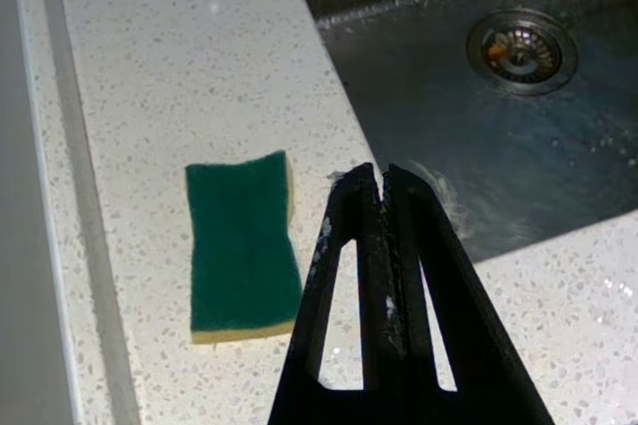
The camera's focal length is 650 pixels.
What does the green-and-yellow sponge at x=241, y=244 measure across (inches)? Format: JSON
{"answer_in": 2}

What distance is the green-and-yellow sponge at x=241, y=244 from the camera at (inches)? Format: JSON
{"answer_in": 13}

